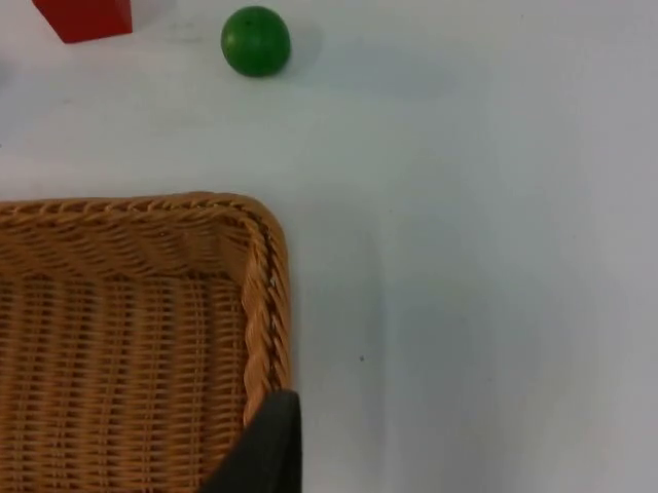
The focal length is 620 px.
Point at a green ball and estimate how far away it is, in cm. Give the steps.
Pixel: (254, 33)
Endpoints: (221, 41), (289, 41)
Apparent size = 289 − 221 = 68 px
Physical size ≈ 4.4 cm
Depth = focal length × physical size / apparent size = 620 × 4.4 / 68 = 40.1 cm
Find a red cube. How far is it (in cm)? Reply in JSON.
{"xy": [78, 21], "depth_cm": 42.7}
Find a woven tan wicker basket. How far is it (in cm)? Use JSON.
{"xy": [145, 305], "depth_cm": 37.6}
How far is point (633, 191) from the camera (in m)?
0.391
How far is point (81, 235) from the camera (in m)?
0.347
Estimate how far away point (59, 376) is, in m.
0.368
